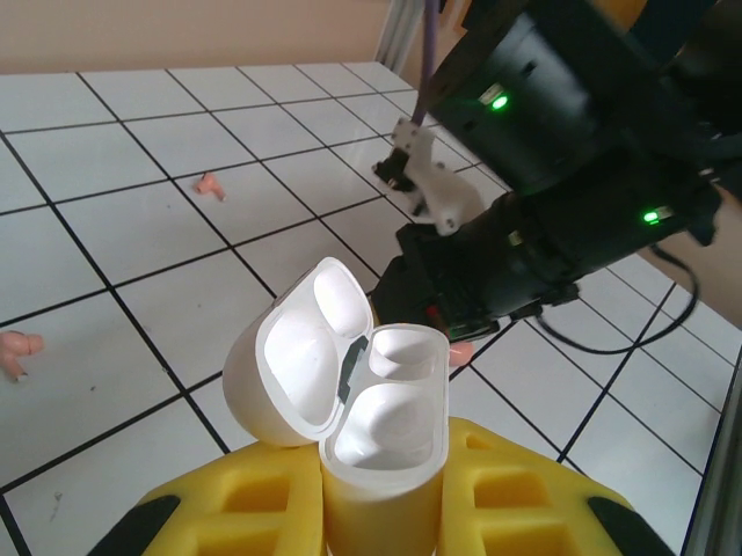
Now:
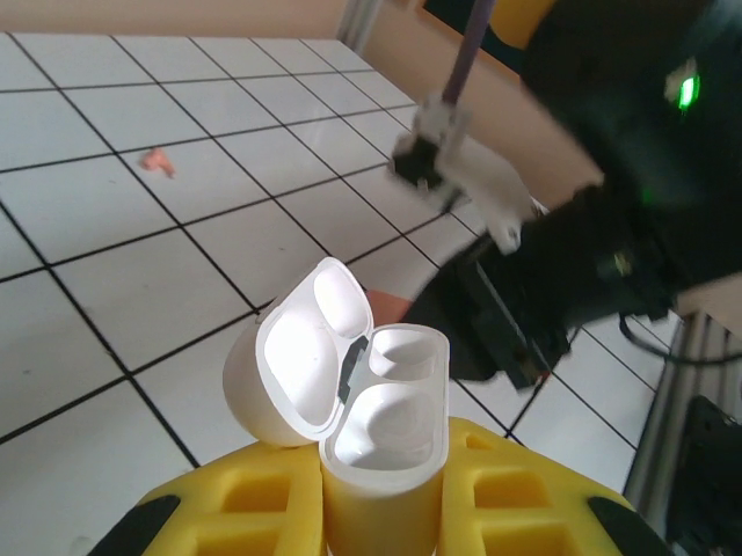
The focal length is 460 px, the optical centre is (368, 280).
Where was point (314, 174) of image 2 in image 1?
[357, 193]
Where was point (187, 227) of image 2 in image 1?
[237, 248]
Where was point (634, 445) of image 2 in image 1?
[700, 471]
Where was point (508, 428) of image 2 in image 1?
[562, 449]
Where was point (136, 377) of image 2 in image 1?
[191, 394]
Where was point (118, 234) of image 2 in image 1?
[174, 256]
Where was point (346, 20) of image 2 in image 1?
[385, 42]
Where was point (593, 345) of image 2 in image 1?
[650, 364]
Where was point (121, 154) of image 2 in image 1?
[175, 180]
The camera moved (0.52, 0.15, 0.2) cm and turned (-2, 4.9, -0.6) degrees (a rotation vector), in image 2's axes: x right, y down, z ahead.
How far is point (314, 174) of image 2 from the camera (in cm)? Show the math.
In image 1: (357, 193)
Lens distortion: small
Corrected for the turn = (357, 193) rotated by (2, -4.9, 0.6) degrees = (318, 175)
Shift in x = 318 − 314 = 4 px, too small to triangulate
Estimated depth ≈ 50.1 cm
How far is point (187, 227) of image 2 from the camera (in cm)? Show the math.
In image 1: (237, 248)
Lens distortion: small
Corrected for the turn = (237, 248) rotated by (2, -4.9, 0.6) degrees = (193, 229)
Shift in x = 193 − 187 = 6 px, too small to triangulate
Estimated depth ≈ 37.8 cm
